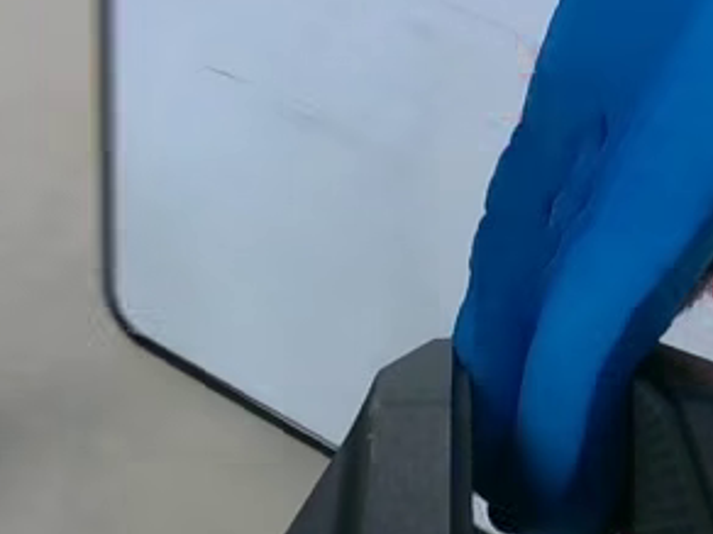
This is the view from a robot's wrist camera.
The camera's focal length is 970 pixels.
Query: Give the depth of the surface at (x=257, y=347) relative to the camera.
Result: 23.8 centimetres
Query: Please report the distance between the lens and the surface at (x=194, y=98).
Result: 22.2 centimetres
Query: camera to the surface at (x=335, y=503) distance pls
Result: 7.2 centimetres
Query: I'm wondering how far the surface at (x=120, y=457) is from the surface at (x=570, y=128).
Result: 18.4 centimetres
